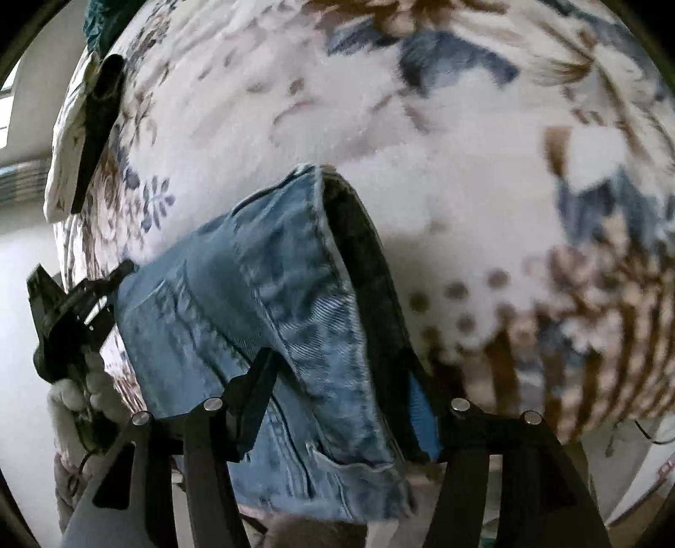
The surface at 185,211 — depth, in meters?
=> 0.206 m
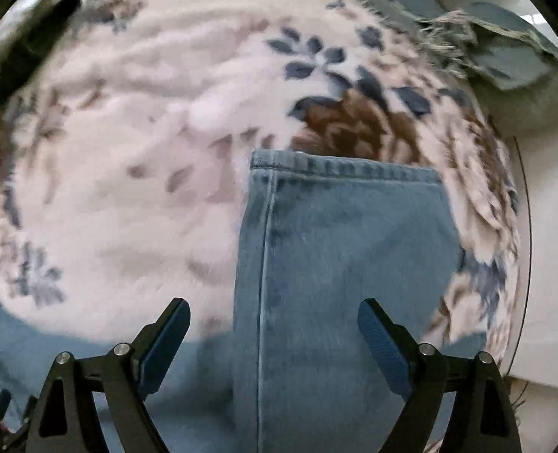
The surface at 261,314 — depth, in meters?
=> 0.122 m
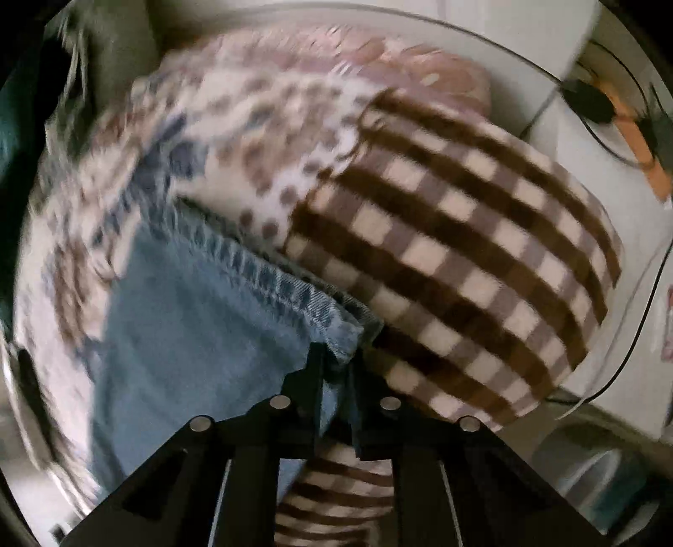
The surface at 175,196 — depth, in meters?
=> 0.142 m
